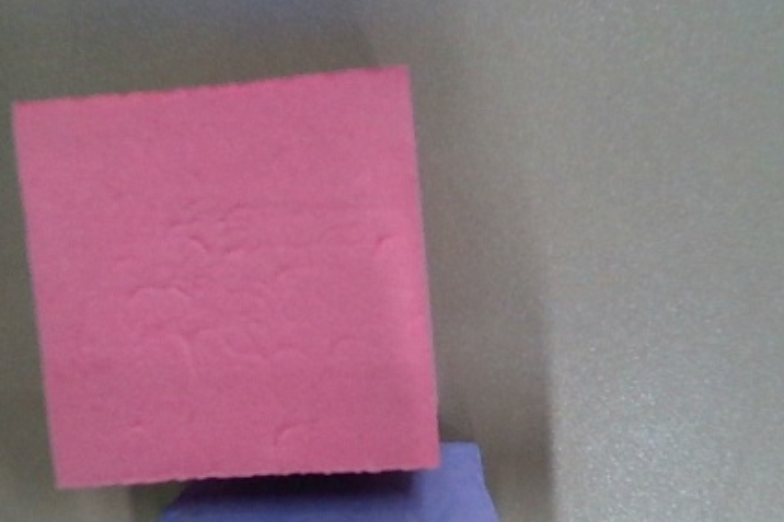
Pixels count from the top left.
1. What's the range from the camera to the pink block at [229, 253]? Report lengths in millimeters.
About 107 millimeters.
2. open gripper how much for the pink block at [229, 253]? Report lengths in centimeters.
5.9 centimeters wide.
